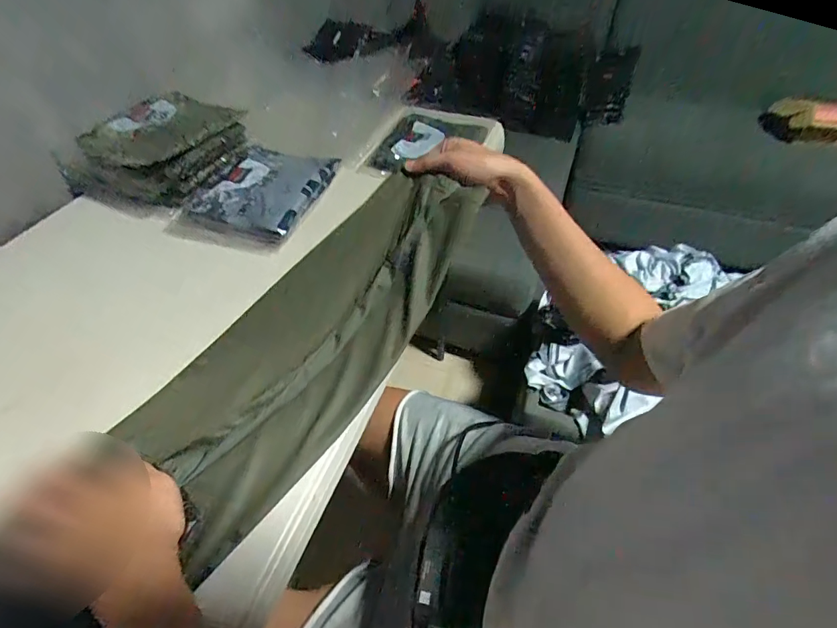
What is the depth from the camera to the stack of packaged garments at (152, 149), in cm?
72.6
